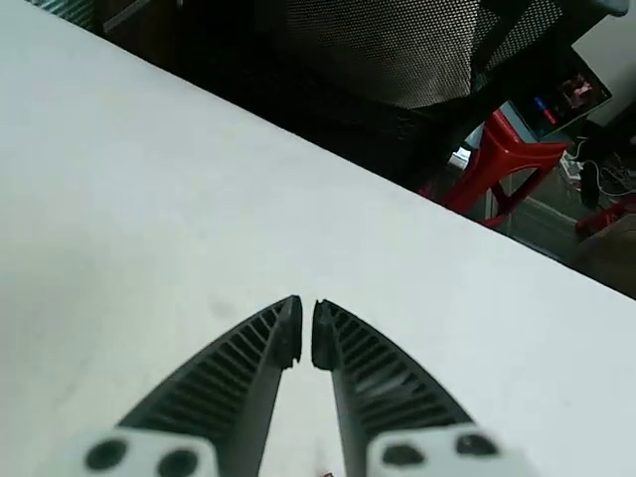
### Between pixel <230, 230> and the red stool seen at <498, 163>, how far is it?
Approximately 0.953 m.

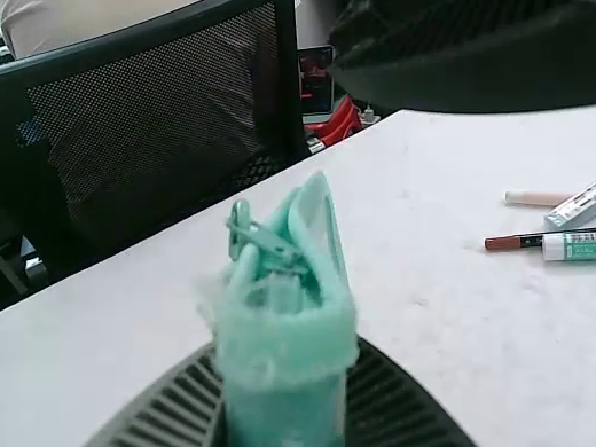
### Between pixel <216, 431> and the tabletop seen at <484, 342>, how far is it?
Approximately 0.285 m.

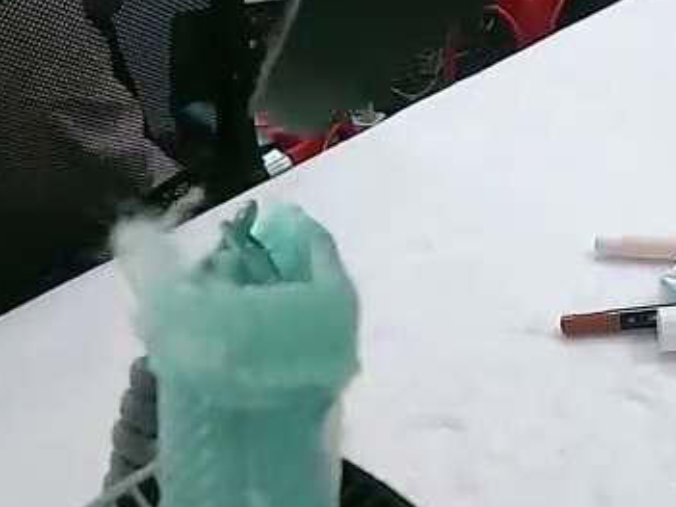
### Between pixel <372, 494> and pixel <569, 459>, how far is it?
Approximately 0.257 m.

